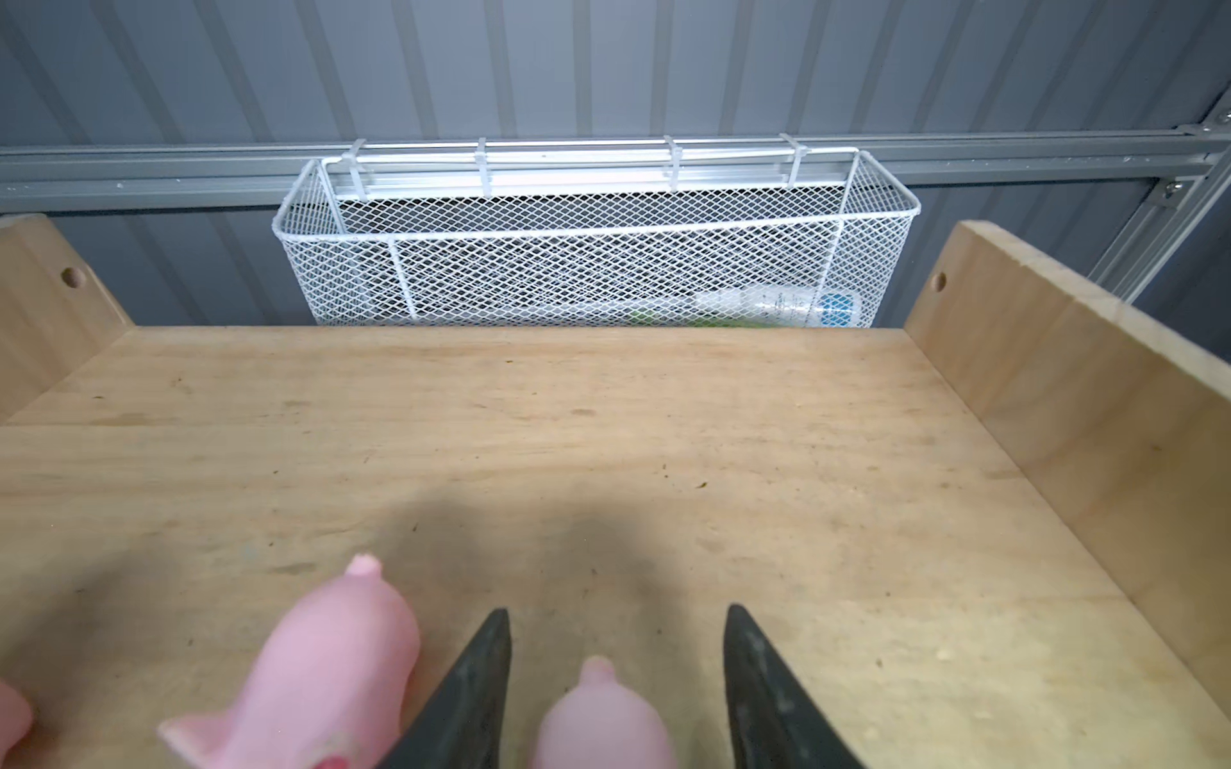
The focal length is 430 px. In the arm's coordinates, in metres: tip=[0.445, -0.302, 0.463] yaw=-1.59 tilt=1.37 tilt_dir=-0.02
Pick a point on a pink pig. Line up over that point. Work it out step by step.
Pink pig: at (313, 714)
Spot straight below the gripper: (611, 670)
Offset right in the picture ~ -0.054 m
Offset up in the picture ~ -0.016 m
Picture right, in the arm's axes = (cos(yaw), sin(yaw)) = (cos(-1.59), sin(-1.59)) = (-0.019, -1.000)
Picture up, in the arm's axes = (-sin(yaw), cos(yaw)) = (1.000, -0.019)
Move = offset right * picture right + offset up * picture up = -0.054 * (-0.019, -1.000) + (-0.016) * (1.000, -0.019) = (-0.015, 0.054) m
New position = tip + move = (0.445, -0.302) + (-0.015, 0.054) = (0.430, -0.248) m
Distance to move = sqrt((-0.015)**2 + 0.054**2) = 0.056 m
Lined up already (within 0.02 m)? 0.056 >= 0.02, so no
